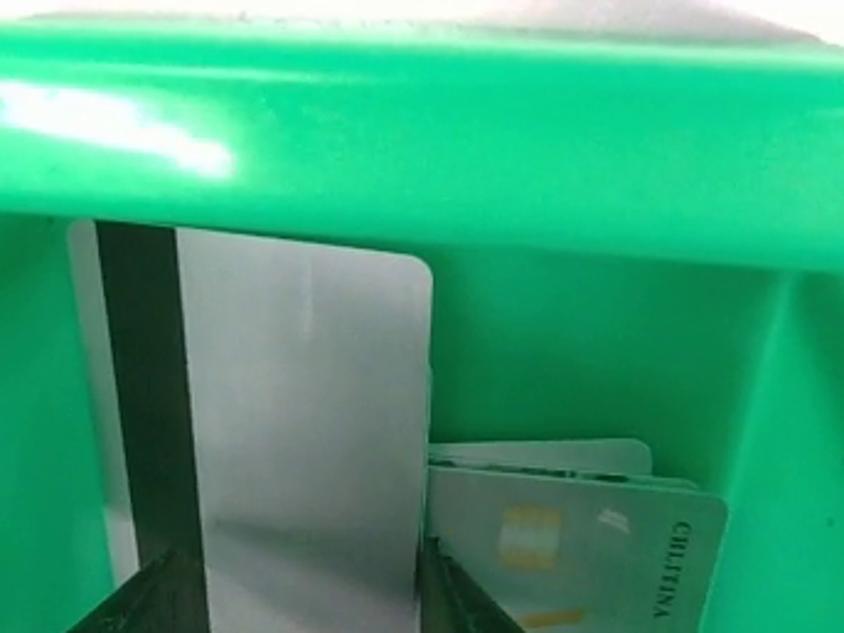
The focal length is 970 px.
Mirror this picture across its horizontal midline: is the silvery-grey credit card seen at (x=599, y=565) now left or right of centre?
right

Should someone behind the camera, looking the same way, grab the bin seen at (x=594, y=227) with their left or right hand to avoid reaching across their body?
right

